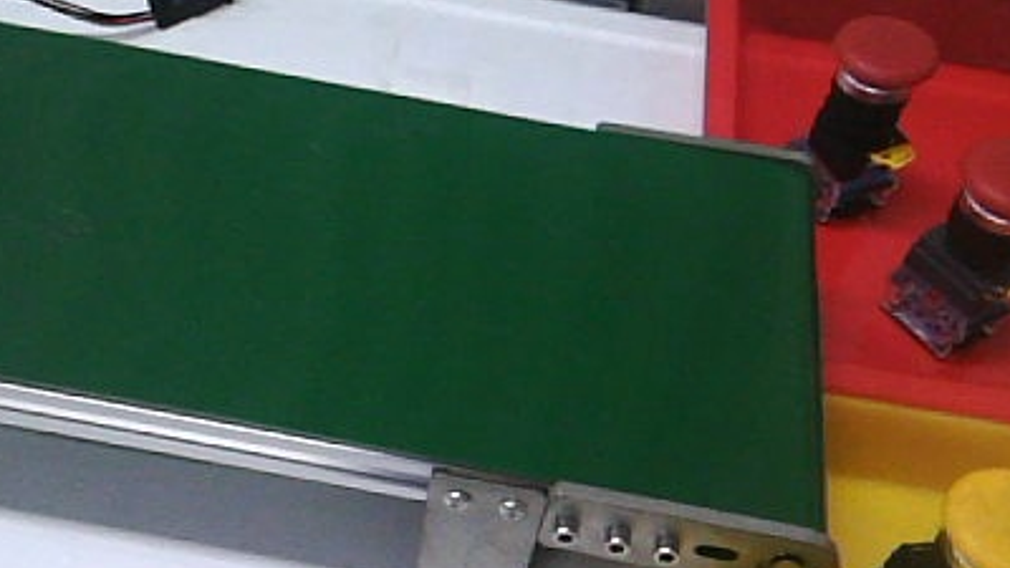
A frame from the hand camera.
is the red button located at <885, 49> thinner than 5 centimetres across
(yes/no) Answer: yes
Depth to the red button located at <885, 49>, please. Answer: approx. 46.1 centimetres
